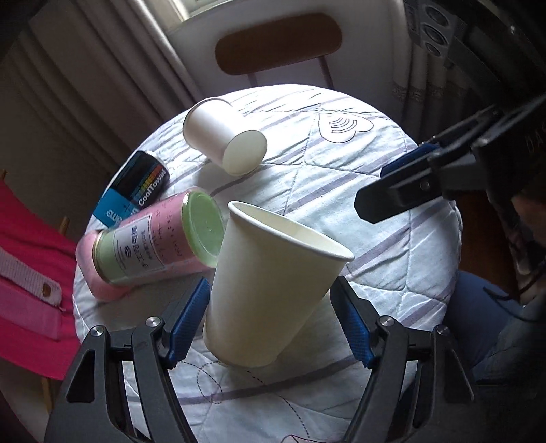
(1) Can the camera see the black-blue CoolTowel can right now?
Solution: yep
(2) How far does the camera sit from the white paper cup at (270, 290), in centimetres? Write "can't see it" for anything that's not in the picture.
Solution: 8.7
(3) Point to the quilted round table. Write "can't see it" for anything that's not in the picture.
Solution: (392, 239)
